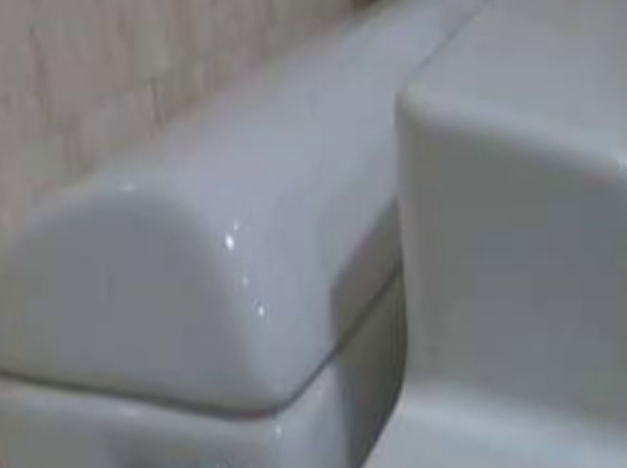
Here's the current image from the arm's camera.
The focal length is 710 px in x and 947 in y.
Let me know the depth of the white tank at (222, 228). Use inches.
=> 9.0 inches
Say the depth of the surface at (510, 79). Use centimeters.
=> 23.5 centimeters
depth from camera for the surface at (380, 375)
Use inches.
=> 11.2 inches
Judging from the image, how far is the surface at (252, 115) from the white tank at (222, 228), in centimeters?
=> 7.1 centimeters
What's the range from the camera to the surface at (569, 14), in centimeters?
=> 29.7 centimeters
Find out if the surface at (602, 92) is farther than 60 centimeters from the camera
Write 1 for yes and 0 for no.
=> 0
